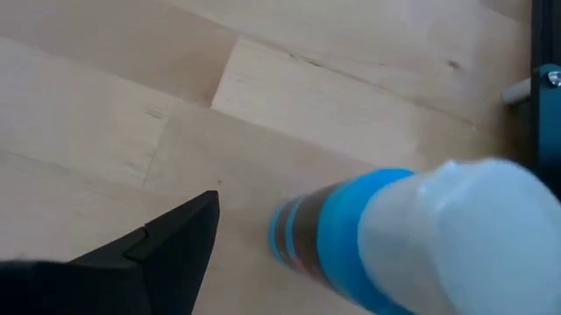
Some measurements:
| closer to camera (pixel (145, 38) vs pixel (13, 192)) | Pixel (13, 192). |
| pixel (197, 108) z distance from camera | 14 cm. |
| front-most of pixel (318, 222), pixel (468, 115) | Pixel (318, 222). |
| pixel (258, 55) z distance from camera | 15 cm. |
